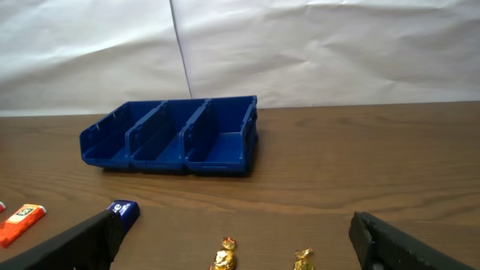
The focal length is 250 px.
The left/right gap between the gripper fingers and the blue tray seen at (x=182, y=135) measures 93mm to the left.
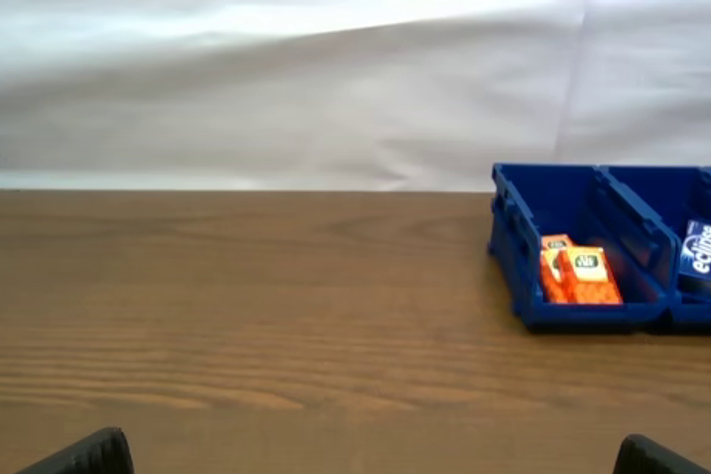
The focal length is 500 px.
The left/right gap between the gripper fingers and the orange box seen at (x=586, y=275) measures 154mm to the right.
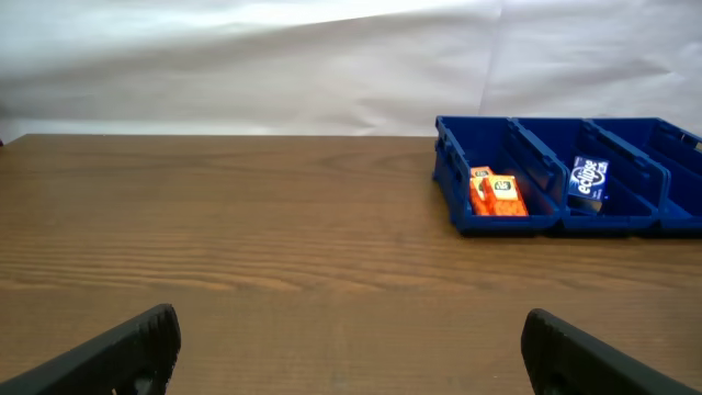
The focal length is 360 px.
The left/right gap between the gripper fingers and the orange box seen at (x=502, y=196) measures 154mm to the right.
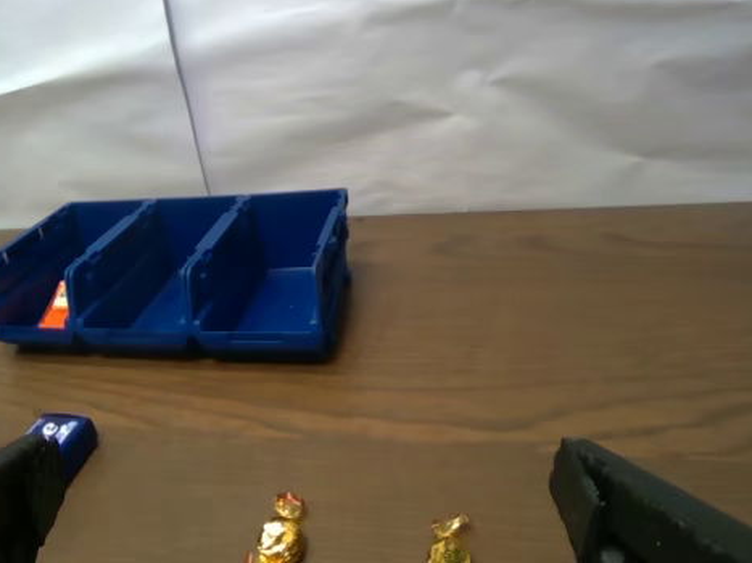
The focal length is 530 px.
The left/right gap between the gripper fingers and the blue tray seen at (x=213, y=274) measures 82mm to the left.
